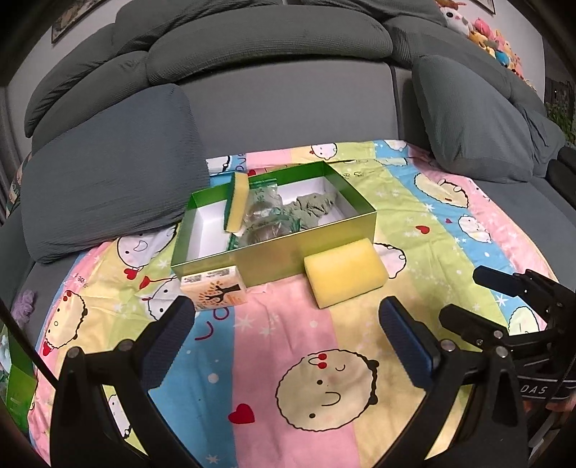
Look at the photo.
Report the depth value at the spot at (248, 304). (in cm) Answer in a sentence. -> The distance between the lens and the spot at (248, 304) is 27.3 cm.
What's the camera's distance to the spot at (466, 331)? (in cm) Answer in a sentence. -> Along the camera's viewing axis, the spot at (466, 331) is 9.5 cm out.
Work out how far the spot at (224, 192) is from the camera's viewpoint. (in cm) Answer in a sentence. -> Looking through the camera, the spot at (224, 192) is about 40.7 cm away.
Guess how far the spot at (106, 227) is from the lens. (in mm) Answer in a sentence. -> The estimated depth of the spot at (106, 227) from the camera is 358 mm.
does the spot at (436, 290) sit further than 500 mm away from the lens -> no
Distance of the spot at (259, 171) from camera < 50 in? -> yes
